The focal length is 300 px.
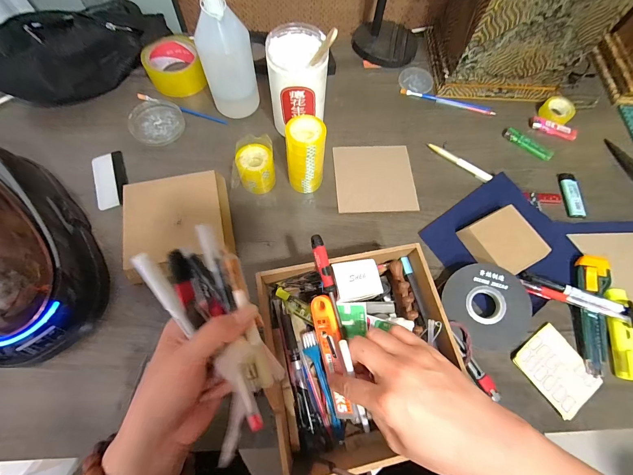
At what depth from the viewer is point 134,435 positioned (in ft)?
0.705

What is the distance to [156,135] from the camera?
493mm

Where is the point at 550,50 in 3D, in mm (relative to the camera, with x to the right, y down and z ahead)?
(378, -302, 483)

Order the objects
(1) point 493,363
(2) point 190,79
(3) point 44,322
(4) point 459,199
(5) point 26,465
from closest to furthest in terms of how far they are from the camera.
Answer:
(3) point 44,322, (1) point 493,363, (4) point 459,199, (2) point 190,79, (5) point 26,465

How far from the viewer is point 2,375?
1.130 feet

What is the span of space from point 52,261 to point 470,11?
2.244 ft

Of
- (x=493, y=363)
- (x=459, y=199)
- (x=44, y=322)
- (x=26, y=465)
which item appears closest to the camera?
(x=44, y=322)

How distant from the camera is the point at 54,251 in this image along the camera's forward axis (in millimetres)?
350

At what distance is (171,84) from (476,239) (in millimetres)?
544

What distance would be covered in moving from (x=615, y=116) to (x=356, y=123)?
48.2 cm

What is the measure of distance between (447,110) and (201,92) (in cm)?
44.4

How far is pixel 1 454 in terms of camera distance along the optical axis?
0.322 m

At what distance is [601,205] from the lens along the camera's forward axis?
0.464 meters

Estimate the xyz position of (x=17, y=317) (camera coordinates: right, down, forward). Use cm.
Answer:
(-32.4, 8.6, 32.4)

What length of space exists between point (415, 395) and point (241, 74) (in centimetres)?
47.6

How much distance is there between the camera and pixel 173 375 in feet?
0.696

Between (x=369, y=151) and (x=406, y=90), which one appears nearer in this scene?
(x=369, y=151)

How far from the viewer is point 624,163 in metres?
0.500

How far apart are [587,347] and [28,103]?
3.009ft

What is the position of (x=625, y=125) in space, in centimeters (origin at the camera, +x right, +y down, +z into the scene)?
(56.1, -20.3, 54.2)

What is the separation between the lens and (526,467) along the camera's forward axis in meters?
0.213
